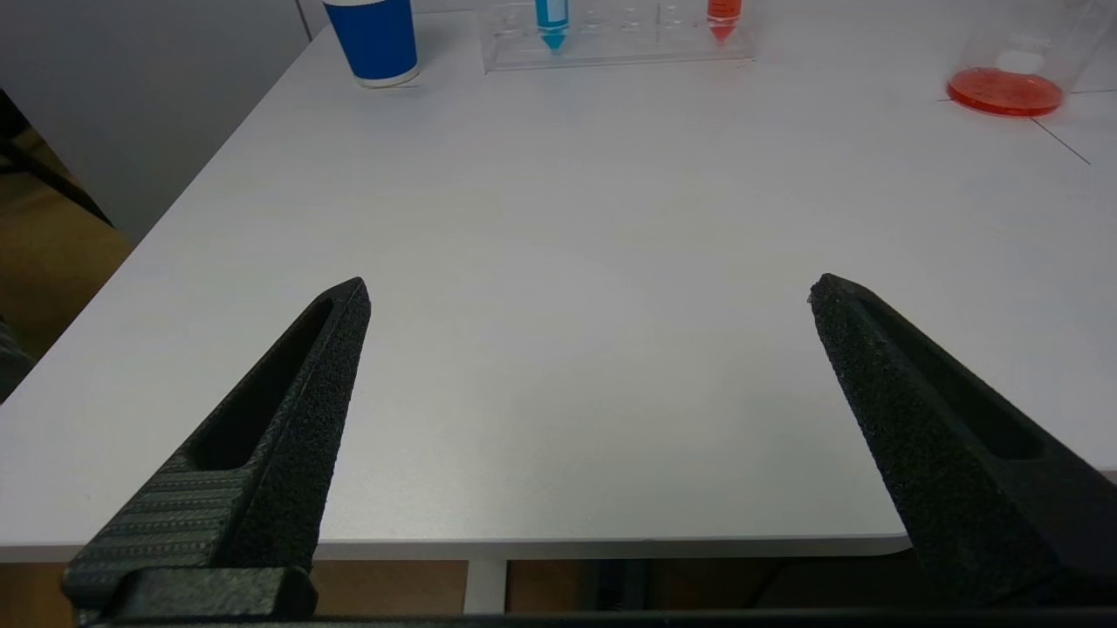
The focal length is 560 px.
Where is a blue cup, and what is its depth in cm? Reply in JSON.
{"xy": [370, 49], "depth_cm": 47.7}
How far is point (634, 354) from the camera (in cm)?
27.8
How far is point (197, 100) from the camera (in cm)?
75.3
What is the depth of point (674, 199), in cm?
36.4
